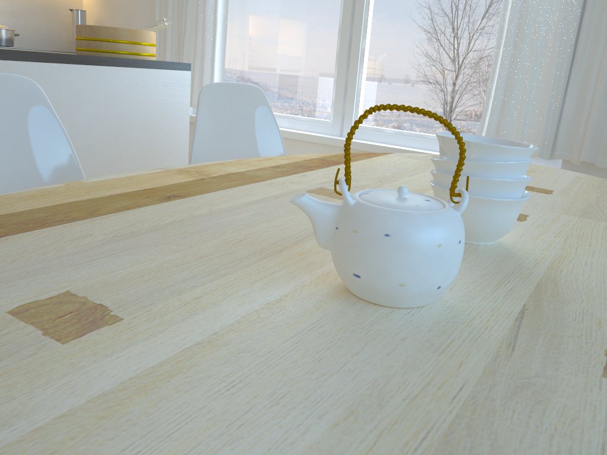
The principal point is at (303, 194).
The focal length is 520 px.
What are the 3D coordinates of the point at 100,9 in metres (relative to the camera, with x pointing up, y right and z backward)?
(1.61, -1.77, -4.57)

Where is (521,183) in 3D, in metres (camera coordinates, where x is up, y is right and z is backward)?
(0.02, 0.32, -0.76)

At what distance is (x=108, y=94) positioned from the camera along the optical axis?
2328 millimetres

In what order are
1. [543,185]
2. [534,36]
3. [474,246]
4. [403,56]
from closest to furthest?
[474,246] → [543,185] → [534,36] → [403,56]

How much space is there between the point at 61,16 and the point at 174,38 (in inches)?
50.1

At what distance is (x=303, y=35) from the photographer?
3607 millimetres

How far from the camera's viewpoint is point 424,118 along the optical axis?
3226 mm

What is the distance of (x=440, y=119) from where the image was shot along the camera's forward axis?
56cm

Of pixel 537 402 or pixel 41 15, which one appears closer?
pixel 537 402

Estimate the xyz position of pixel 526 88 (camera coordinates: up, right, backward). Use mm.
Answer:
(544, 1142, -2693)

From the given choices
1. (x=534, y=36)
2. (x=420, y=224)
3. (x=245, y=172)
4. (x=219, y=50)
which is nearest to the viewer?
(x=420, y=224)

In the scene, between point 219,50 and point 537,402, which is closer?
point 537,402

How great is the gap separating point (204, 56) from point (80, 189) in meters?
3.10

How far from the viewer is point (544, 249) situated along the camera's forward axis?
2.64 feet

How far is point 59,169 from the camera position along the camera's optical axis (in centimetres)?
137

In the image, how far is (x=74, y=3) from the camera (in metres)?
4.62

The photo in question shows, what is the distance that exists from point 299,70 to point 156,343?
133 inches

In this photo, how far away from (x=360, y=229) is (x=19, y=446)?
1.11 feet

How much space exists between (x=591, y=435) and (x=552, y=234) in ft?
1.86

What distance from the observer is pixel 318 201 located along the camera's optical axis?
57 centimetres

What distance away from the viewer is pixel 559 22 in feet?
8.40

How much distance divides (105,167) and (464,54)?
2.06 metres

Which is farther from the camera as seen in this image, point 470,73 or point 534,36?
point 470,73
